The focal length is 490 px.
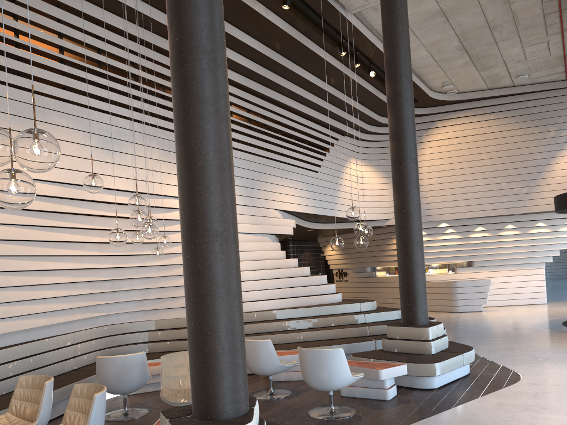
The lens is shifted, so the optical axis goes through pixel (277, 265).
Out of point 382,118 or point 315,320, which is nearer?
point 315,320

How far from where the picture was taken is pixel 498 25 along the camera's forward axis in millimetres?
9652

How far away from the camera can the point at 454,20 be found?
368 inches

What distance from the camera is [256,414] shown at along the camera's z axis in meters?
3.31

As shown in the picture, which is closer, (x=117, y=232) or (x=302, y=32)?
(x=117, y=232)

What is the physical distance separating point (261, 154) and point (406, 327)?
16.4 feet

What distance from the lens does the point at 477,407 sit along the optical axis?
5251mm

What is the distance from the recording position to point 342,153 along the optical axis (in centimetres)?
1349

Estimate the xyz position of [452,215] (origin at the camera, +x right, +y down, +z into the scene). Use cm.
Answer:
(504, -144, 1411)

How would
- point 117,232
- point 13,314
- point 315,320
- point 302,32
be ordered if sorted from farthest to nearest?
point 302,32 > point 315,320 > point 13,314 > point 117,232

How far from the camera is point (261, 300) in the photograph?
8.86m

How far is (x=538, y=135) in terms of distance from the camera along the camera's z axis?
13.4m

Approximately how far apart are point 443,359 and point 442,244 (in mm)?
9347

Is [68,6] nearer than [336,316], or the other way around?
[68,6]

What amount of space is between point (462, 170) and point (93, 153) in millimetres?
10842

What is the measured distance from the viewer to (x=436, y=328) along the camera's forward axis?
6.68m

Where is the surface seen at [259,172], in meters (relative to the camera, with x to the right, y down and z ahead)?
(-0.37, -1.87, 9.90)

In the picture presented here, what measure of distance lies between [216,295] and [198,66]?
1443 mm

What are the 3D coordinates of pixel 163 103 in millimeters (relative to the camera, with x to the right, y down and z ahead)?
(-1804, -2553, 7711)

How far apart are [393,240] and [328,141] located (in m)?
4.48

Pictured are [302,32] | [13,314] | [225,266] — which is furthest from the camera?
[302,32]

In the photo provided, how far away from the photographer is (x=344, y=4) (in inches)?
324

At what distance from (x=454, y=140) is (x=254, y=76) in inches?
281
